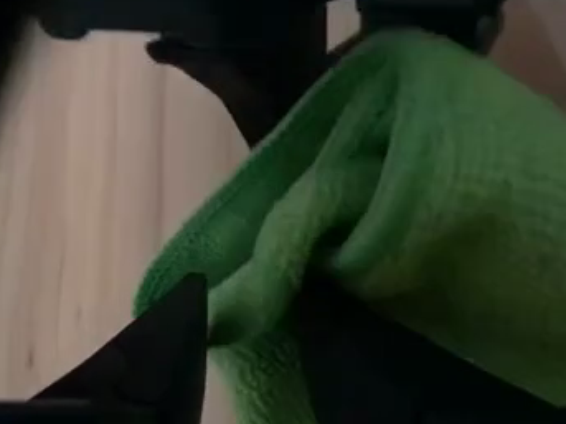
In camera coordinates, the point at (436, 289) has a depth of 0.100 m.
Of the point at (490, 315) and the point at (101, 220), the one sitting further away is the point at (101, 220).
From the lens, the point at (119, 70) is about 0.254 m away.
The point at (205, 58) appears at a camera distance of 0.131 m.
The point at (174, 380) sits 0.063 m from the camera.
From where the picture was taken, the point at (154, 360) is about 0.066 m away.
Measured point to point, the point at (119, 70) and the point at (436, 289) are 0.206 m apart.
